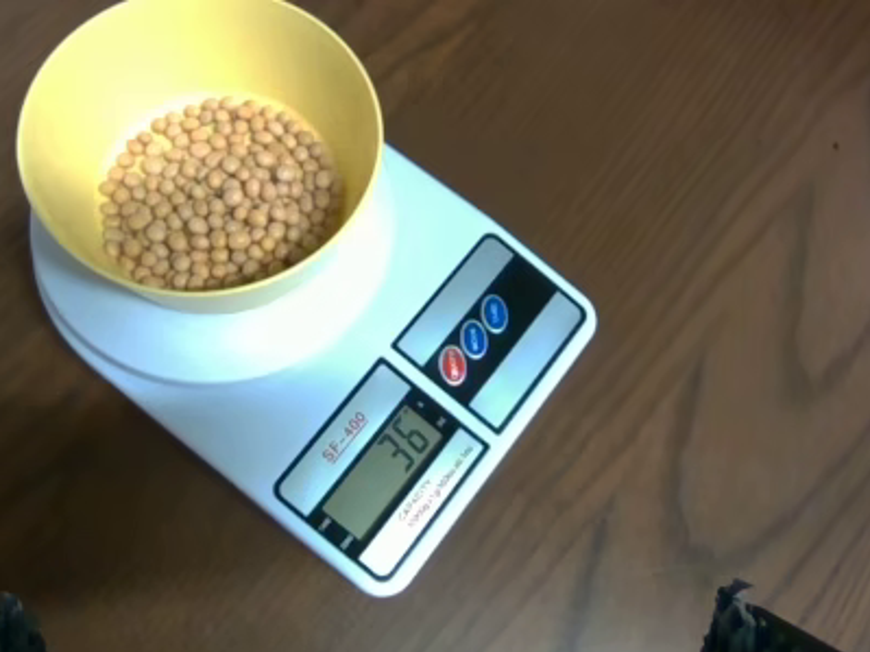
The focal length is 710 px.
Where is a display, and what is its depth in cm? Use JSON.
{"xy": [400, 450], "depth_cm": 27.3}
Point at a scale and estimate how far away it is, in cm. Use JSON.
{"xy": [356, 393], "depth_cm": 27.5}
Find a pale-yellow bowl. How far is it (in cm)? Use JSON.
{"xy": [158, 55], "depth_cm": 26.3}
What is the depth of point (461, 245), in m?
0.295
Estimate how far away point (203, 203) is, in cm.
26.0
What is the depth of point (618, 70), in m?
0.354
